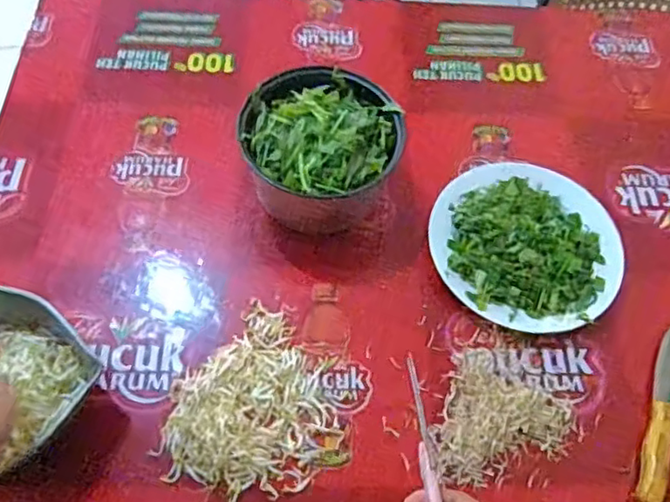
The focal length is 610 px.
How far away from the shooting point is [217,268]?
69.1 centimetres

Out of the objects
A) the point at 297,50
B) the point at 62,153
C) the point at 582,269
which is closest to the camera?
the point at 582,269

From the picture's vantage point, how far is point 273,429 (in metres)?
0.607

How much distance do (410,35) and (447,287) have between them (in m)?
0.396

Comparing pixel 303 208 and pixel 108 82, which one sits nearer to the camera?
pixel 303 208

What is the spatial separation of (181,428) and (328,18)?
599 millimetres

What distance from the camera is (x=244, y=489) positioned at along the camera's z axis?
580 mm

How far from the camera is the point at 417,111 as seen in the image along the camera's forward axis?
2.669 ft

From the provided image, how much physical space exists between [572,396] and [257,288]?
35.5cm

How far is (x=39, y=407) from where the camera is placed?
1.895 feet

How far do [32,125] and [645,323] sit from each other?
30.24 inches

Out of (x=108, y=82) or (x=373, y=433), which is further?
(x=108, y=82)

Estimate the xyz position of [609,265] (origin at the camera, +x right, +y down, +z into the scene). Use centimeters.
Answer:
(31.3, 1.6, 69.9)

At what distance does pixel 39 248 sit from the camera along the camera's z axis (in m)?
0.696

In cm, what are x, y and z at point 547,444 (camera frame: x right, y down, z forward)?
(21.3, 19.4, 61.5)

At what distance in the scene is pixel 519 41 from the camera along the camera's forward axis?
0.886 meters

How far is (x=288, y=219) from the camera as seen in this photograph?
72.3cm

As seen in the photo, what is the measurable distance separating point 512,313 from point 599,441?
0.506 ft

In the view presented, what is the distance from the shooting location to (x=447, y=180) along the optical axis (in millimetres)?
761

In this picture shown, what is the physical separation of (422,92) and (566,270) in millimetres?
311

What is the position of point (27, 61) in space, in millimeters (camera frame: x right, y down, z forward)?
(-408, -252, 812)

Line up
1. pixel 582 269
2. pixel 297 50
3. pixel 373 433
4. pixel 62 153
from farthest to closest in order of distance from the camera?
pixel 297 50
pixel 62 153
pixel 582 269
pixel 373 433
